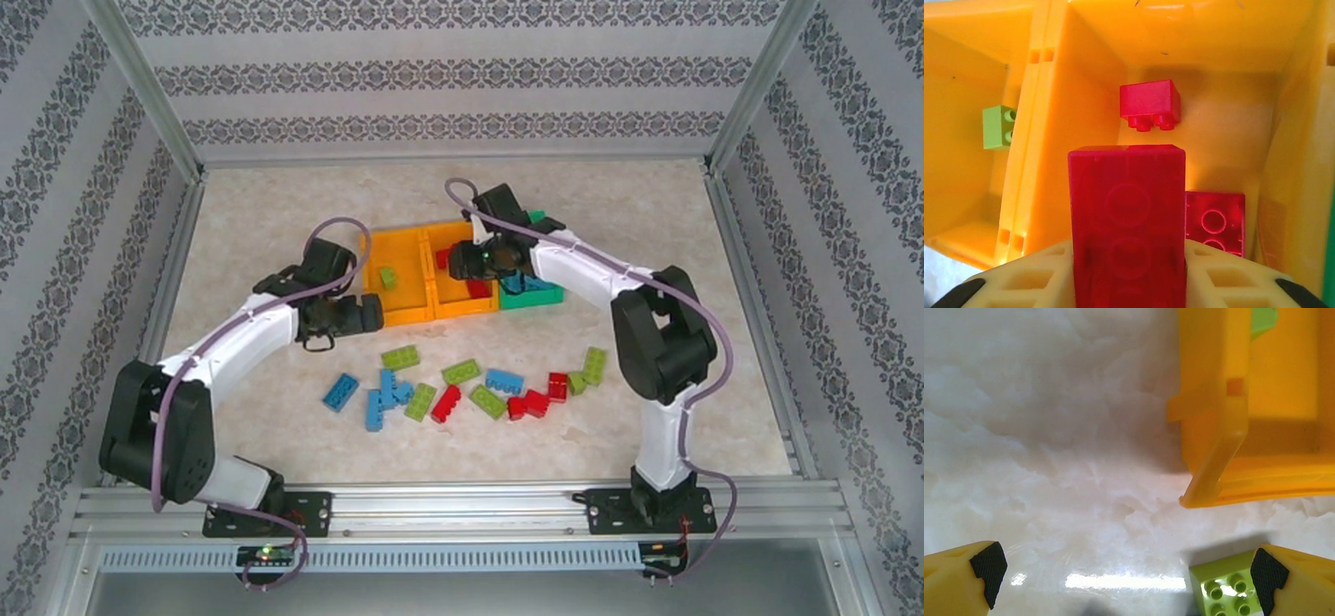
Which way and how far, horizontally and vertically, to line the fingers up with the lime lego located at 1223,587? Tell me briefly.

It needs 6.0 cm to the right and 6.7 cm down.

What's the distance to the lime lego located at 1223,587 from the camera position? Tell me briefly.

Depth: 15.7 cm.

